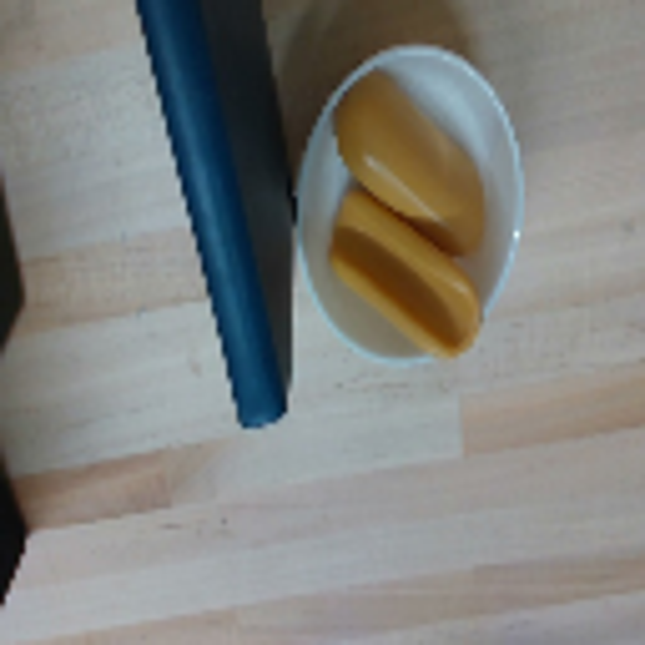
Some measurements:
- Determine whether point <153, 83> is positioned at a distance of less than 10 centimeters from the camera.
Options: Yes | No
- No
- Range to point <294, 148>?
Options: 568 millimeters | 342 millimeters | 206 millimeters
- 342 millimeters
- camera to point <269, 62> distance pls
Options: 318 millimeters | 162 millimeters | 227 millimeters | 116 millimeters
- 318 millimeters
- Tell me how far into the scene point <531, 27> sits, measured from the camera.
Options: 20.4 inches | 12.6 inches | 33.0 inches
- 12.6 inches
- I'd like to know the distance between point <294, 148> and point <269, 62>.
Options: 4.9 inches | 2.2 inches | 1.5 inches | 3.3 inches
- 1.5 inches
